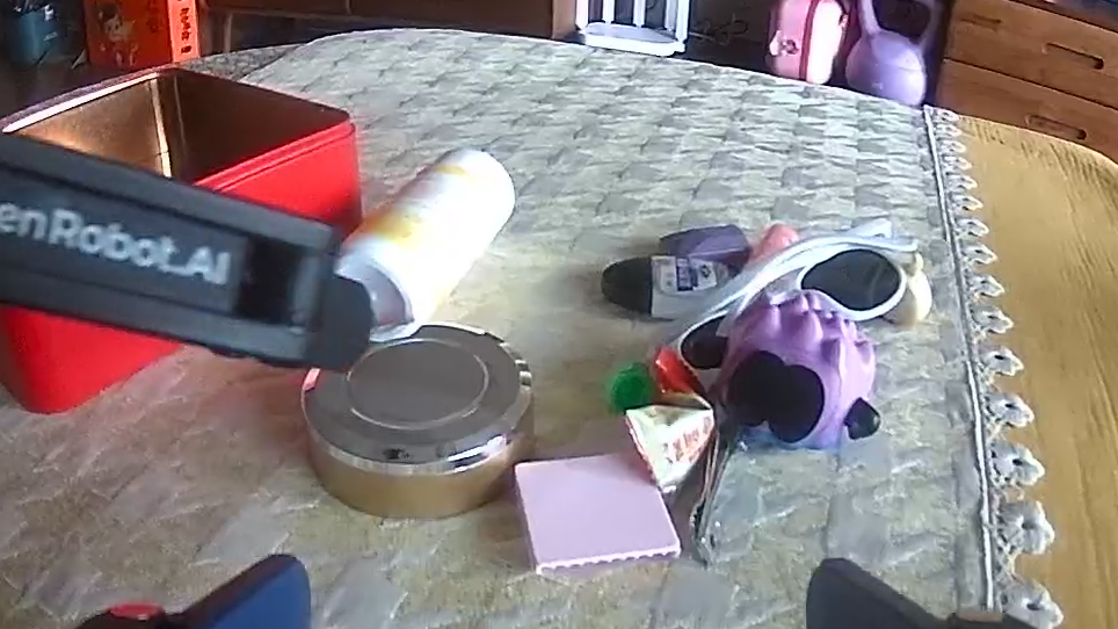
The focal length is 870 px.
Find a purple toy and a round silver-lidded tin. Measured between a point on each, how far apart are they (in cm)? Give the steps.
Purple toy: pixel (799, 381), depth ≈ 26.4 cm
Round silver-lidded tin: pixel (416, 427), depth ≈ 25.9 cm
Offset in the image plane ≈ 11.9 cm
Depth offset = 26.4 − 25.9 = 0.5 cm
Distance = √(offset in the image plane² + depth offset²) = √(11.9² + 0.5²) = 11.9 cm
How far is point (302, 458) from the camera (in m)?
0.275
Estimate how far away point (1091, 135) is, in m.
1.383
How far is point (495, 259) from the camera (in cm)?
39.1
